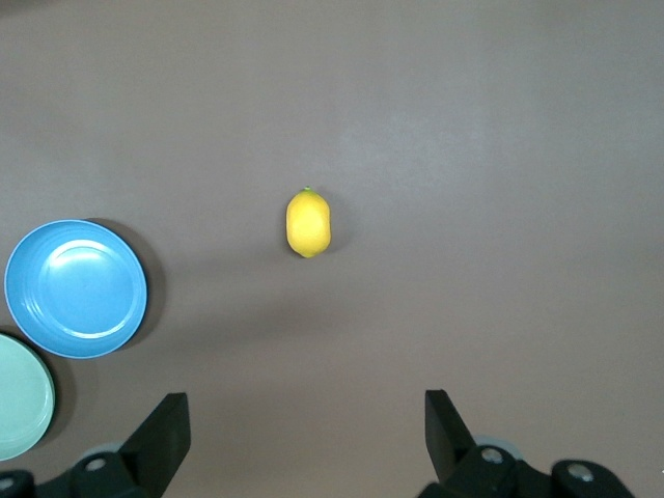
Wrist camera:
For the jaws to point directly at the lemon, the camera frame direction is up.
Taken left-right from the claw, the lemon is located 2cm to the left.
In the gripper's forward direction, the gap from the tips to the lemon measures 36cm.
